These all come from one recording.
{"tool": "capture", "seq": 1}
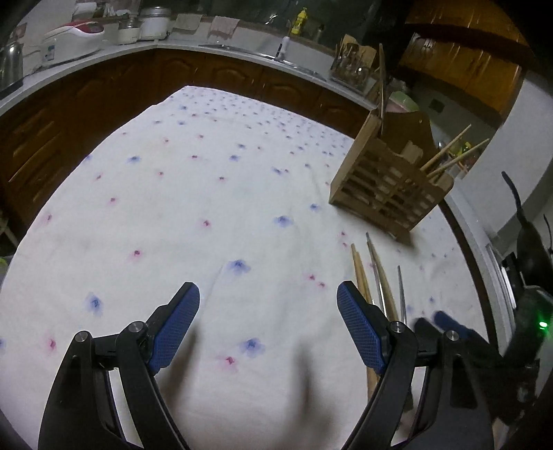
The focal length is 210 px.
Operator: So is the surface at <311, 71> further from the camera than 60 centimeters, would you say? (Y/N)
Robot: Y
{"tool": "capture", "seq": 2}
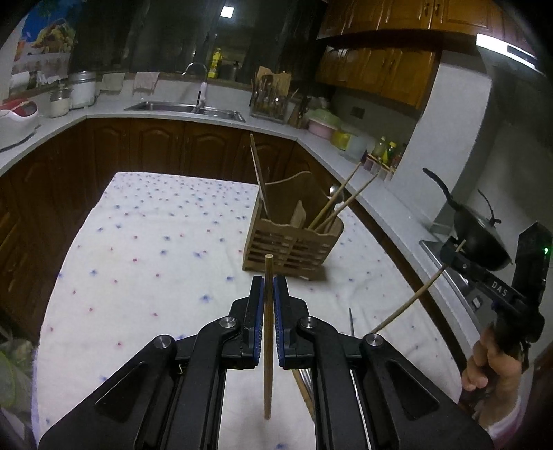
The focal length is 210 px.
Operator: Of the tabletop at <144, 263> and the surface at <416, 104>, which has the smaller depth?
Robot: The tabletop at <144, 263>
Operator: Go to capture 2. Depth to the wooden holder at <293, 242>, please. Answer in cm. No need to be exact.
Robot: ~35 centimeters
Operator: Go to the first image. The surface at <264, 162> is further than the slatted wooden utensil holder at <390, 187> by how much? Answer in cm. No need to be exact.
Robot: ~6 centimeters
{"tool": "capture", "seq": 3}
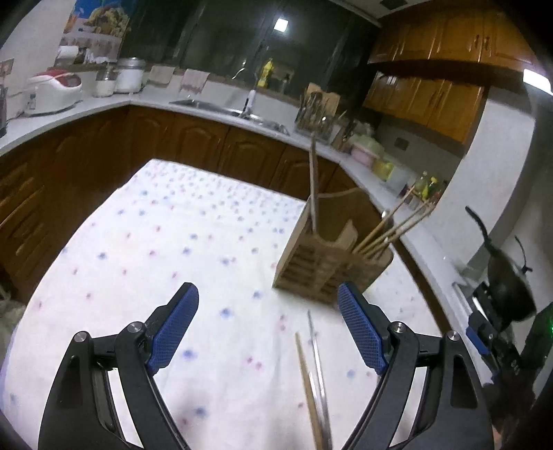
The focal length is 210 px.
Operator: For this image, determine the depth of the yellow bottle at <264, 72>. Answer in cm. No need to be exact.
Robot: ~133 centimeters
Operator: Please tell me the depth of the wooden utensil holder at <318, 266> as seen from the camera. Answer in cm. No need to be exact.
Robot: ~29 centimeters
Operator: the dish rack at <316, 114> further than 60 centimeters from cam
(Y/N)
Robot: Y
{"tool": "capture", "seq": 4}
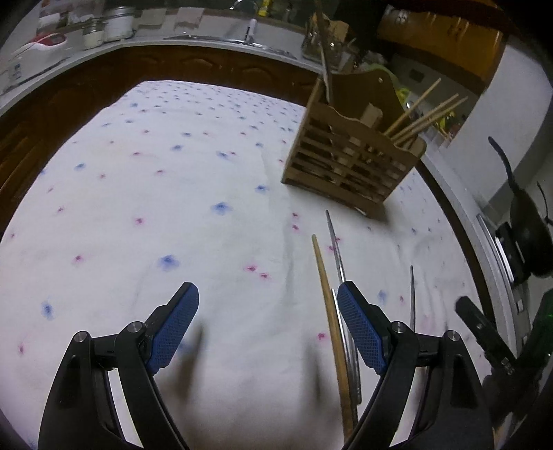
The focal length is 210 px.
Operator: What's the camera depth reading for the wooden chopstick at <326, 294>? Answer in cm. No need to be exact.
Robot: ~19 centimeters
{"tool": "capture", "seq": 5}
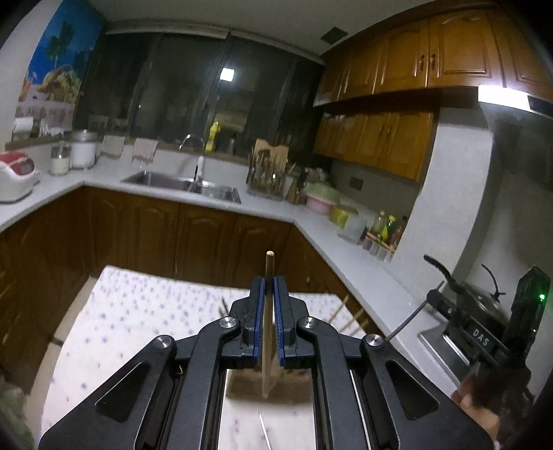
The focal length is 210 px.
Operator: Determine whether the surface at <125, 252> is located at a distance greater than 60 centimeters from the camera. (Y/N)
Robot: Y
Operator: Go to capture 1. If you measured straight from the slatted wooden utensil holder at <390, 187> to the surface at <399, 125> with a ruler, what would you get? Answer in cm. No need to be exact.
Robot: ~9 centimeters
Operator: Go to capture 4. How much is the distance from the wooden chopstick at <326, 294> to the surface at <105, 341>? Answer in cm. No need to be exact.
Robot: ~18 centimeters
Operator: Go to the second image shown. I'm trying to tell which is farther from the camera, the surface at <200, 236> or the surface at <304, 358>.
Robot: The surface at <200, 236>
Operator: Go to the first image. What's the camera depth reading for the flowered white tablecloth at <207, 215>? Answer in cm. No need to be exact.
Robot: ~21 centimeters
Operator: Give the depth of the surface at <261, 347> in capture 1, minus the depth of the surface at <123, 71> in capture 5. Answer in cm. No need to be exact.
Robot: -110 centimeters
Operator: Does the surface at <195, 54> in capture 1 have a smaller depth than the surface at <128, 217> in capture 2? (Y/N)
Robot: N
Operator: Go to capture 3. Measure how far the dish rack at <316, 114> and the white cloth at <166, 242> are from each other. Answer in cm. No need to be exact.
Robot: ~147 centimeters
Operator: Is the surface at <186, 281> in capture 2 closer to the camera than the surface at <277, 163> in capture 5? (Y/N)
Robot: Y
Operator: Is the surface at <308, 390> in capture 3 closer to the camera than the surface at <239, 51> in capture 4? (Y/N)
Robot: Y
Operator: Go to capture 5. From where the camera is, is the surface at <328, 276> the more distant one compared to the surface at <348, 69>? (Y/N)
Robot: N
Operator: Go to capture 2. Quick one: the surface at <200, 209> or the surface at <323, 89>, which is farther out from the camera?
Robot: The surface at <323, 89>
